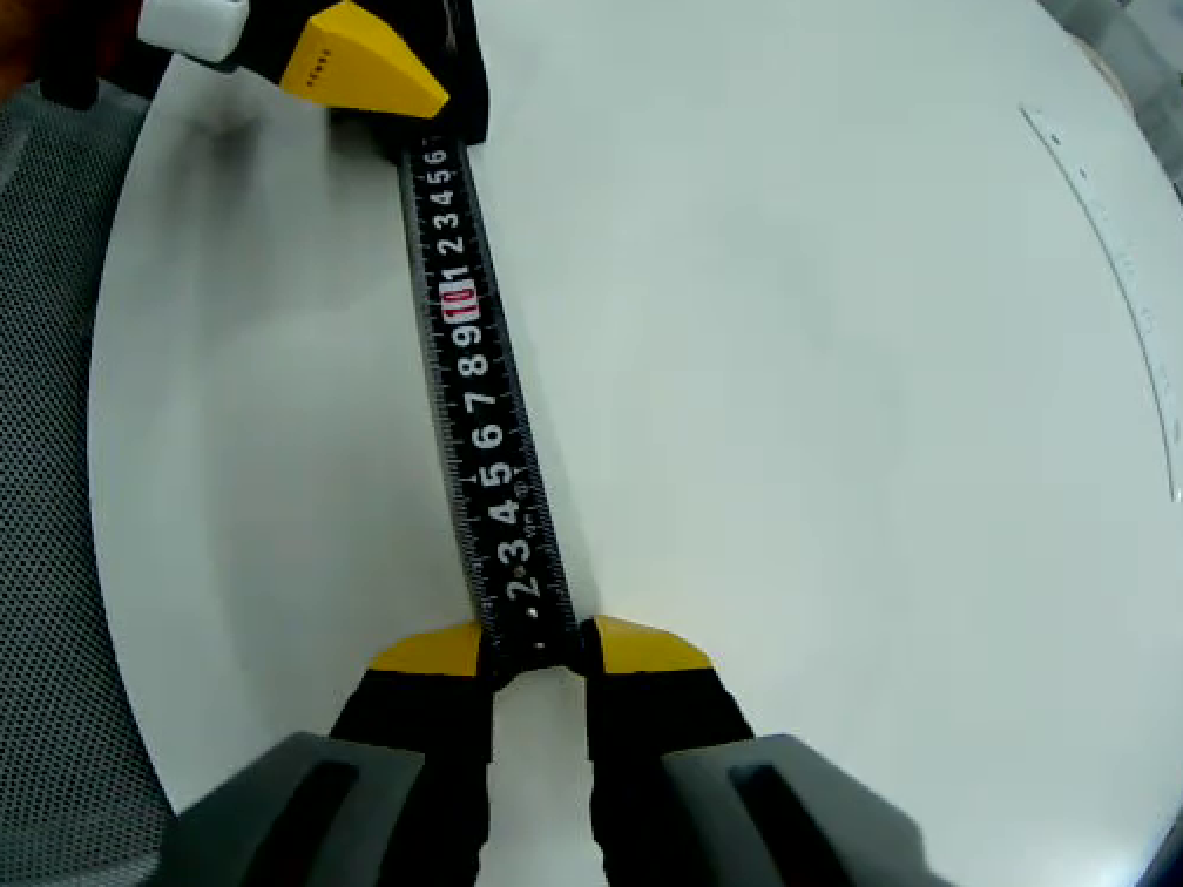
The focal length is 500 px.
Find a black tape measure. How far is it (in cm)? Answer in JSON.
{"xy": [498, 500], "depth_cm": 11.9}
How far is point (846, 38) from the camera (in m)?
0.190
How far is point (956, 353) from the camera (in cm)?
14.1
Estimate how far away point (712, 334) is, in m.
0.146
